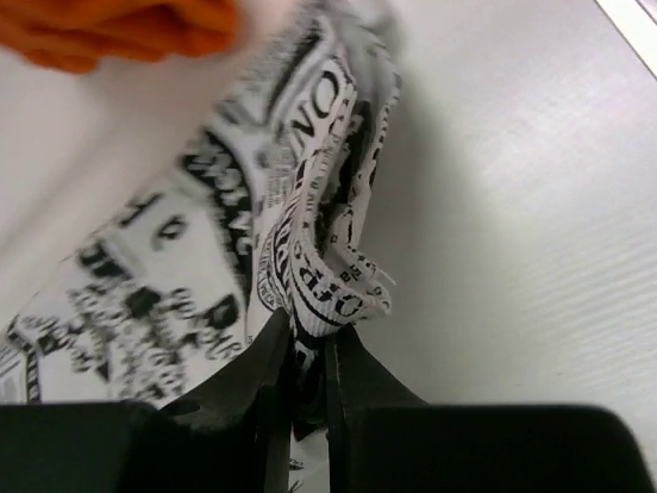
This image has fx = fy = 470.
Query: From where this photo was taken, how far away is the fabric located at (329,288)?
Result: Roughly 109 mm.
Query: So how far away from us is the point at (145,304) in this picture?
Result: About 295 mm from the camera.
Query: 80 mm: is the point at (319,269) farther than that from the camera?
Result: Yes
